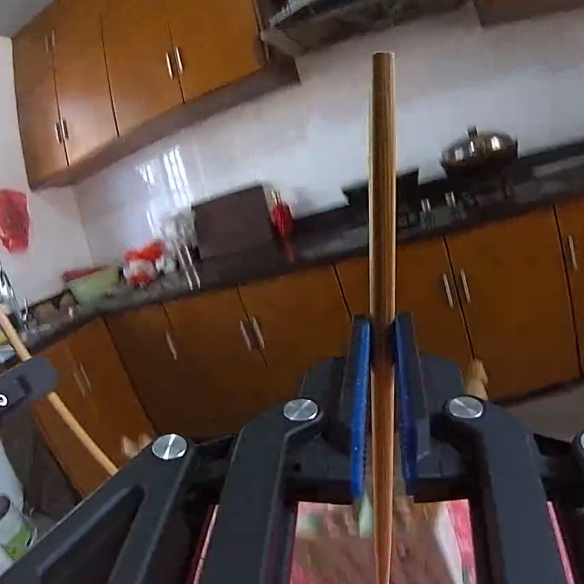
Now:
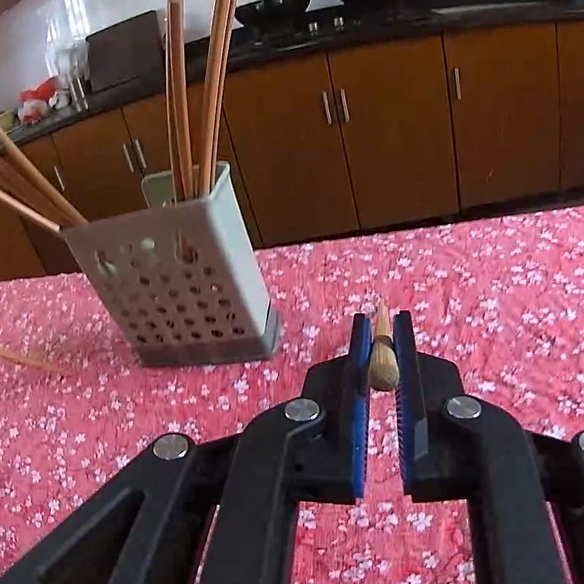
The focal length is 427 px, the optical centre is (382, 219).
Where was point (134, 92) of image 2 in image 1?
[248, 270]
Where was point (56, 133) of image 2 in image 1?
[168, 303]
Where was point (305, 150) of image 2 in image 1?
[426, 331]
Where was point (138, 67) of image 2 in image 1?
[248, 240]
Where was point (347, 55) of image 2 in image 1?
[465, 237]
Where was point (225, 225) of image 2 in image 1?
[443, 537]
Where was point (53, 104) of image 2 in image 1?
[160, 267]
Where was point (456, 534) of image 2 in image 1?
out of view
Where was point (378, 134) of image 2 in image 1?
[498, 311]
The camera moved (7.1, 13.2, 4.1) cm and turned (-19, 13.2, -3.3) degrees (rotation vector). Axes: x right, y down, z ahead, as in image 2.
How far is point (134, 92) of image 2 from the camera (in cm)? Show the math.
Same point in image 1: (248, 270)
Lens distortion: too large to triangulate
Depth by eye ≈ 127.1 cm
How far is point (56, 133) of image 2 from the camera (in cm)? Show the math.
Same point in image 1: (168, 303)
Lens distortion: too large to triangulate
Depth by eye ≈ 127.4 cm
